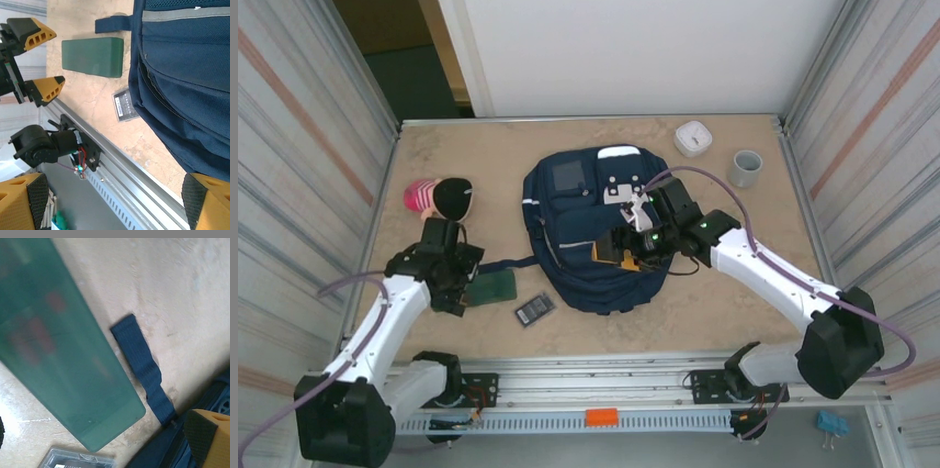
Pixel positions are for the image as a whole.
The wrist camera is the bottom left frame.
left/right shift for the strap at column 142, row 372 - 4.9 centimetres to the right.
the green book at column 49, row 343 along-axis distance ahead of gripper - 6.1 centimetres.
tool tip to the strap at column 142, row 372 along axis - 9.3 centimetres.
up/down move to align with the green book at column 49, row 343 (tool frame) - 1.6 centimetres up.
